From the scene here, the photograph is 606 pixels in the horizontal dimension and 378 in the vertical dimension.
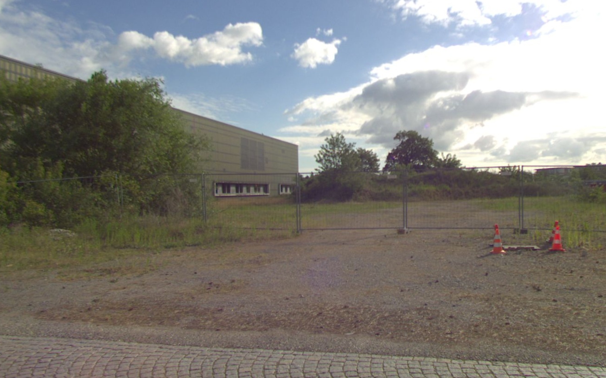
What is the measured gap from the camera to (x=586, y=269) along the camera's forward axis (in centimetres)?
749

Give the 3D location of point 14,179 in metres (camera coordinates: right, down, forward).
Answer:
(-9.84, -0.33, 16.93)

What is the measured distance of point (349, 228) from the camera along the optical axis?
16.7 metres

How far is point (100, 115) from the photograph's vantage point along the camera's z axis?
19651 millimetres

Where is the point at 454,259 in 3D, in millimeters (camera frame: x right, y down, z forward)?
(3071, 1385, 9078)

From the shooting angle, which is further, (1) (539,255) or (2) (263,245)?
(2) (263,245)

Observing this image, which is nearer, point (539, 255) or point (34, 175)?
point (539, 255)

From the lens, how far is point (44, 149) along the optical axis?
2161cm

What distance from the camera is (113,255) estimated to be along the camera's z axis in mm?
11783

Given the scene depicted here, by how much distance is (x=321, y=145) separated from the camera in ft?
178

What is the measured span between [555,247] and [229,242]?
28.1 ft

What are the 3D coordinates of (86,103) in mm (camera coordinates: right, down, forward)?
(-8818, -3444, 19932)

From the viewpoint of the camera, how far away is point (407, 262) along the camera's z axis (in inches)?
355

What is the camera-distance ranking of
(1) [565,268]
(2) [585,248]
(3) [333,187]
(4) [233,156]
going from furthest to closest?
(4) [233,156] → (3) [333,187] → (2) [585,248] → (1) [565,268]

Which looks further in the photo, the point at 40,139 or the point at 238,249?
the point at 40,139

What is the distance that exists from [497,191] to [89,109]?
58429 millimetres

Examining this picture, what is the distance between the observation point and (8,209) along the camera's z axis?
1584 centimetres

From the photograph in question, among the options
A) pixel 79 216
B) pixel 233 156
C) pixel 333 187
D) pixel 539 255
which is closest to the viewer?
pixel 539 255

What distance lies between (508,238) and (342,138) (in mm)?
42042

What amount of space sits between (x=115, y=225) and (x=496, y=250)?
1154cm

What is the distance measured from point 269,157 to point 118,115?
56216mm

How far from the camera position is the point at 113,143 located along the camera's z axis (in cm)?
2147

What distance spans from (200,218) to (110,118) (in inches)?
212
